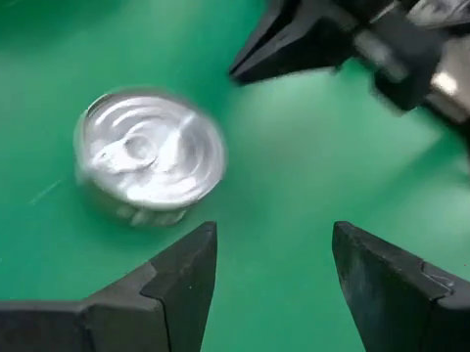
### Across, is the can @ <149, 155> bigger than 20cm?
no

